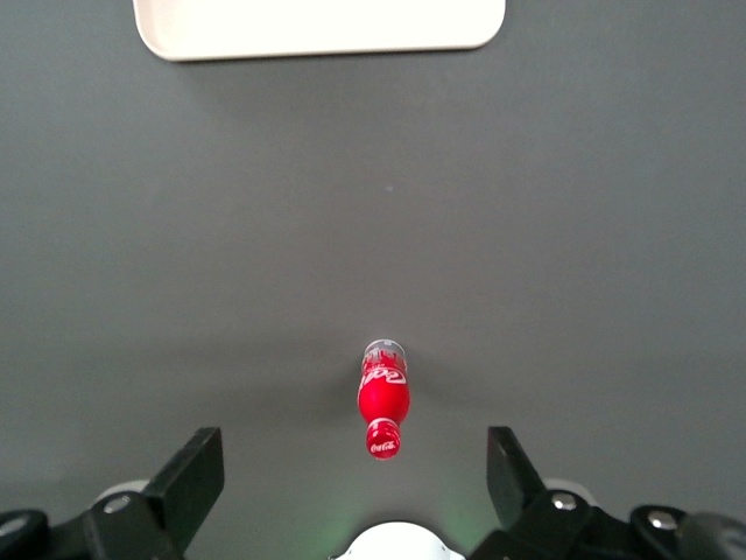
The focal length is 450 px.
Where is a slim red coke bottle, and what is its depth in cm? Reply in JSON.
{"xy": [385, 390], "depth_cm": 43.3}
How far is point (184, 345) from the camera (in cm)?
55.1
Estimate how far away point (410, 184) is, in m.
0.51
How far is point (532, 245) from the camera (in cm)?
52.5
